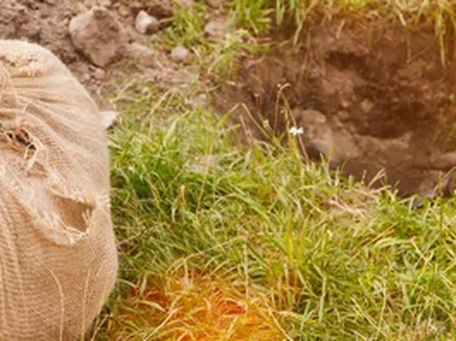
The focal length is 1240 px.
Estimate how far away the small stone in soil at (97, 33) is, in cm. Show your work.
Endpoints: (76, 14), (119, 58)
Real span ~ 15.1 cm
Span in pixels = sqrt((119 - 76)**2 + (58 - 14)**2) = 62 px
Distance from the camera = focal length * real span / span in pixels = 1240 * 15.1 / 62 = 302.0 cm
